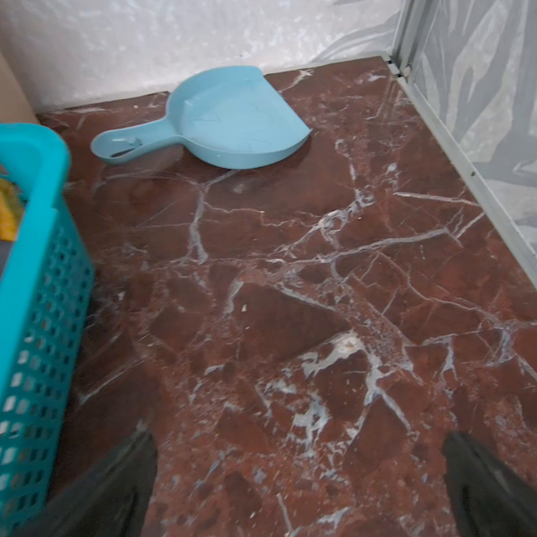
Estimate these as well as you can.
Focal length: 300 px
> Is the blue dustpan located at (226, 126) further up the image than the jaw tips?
yes
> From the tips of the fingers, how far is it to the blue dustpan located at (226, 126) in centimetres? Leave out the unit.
32.1
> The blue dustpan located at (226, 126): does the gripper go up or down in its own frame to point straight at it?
up
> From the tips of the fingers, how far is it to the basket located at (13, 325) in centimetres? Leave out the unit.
14.1
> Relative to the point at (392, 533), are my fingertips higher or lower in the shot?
higher
